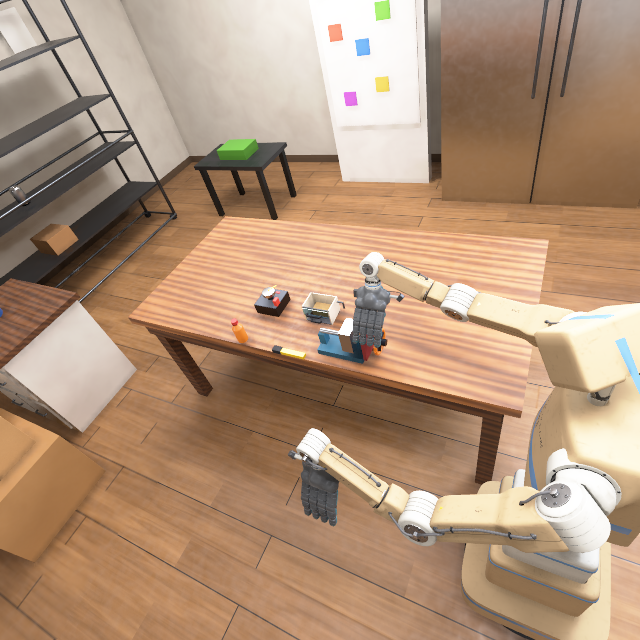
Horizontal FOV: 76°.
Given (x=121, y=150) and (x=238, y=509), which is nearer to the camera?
(x=238, y=509)

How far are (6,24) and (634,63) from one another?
197.43 inches

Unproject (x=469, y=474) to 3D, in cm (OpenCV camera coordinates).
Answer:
(76.2, 78.7, 209.8)

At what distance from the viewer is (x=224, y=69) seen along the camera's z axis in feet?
15.289

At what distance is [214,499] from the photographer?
7.530 feet

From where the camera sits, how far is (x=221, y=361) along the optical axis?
302.4 cm

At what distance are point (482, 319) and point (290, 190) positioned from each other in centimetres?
361.6

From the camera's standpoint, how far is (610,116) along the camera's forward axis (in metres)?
2.871

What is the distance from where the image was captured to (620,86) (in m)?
2.733

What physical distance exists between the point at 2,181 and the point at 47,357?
7.965 feet

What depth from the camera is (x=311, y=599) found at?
186.6 cm

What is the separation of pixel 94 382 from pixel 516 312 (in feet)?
8.983

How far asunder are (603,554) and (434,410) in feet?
3.224

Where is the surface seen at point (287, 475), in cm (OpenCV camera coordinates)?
(-18.2, 86.9, 230.2)

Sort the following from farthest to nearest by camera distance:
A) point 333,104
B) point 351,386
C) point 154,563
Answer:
point 333,104 → point 351,386 → point 154,563

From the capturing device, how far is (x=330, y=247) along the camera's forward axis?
234.6cm

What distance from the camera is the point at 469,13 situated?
278.9 centimetres

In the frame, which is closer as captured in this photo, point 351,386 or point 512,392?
point 512,392

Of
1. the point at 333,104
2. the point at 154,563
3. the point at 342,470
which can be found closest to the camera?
the point at 342,470

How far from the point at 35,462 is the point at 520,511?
235.3 centimetres

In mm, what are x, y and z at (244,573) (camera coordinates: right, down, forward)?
(-367, 1231, 2000)

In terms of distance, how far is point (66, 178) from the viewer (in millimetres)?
3823
